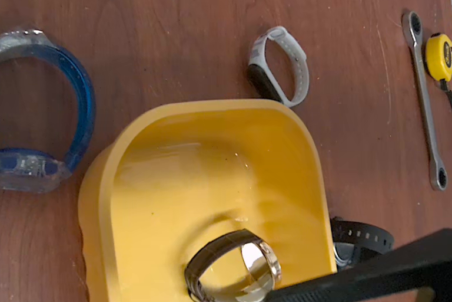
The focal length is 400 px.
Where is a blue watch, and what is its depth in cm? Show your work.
Position in the image: (15, 167)
Endpoints: (24, 30), (24, 191)
Span in the image = 191 - 30 = 161 px
Physical span ~ 7.8 cm
Depth = focal length * physical span / span in the image = 400 * 7.8 / 161 = 19.4 cm
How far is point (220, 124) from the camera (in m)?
0.265
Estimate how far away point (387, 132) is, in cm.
47.6
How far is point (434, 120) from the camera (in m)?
0.561
